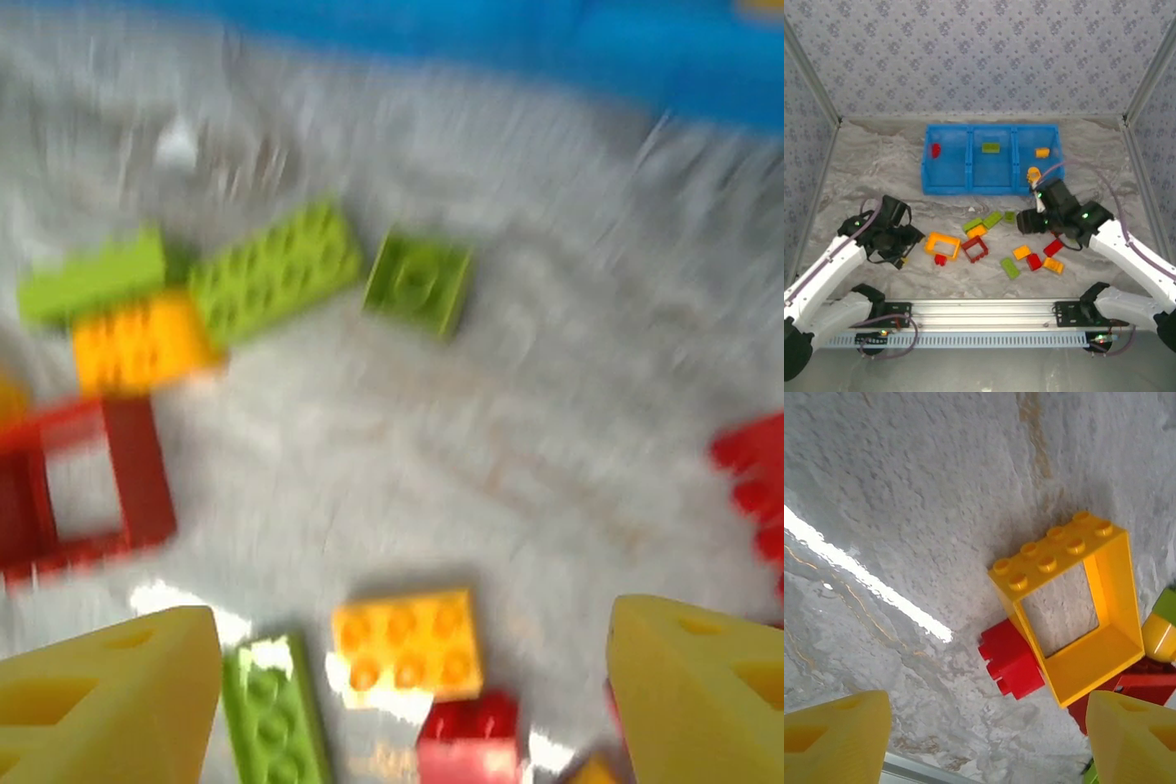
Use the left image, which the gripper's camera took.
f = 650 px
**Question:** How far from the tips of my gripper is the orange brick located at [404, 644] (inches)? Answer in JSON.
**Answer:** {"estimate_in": 5.2}

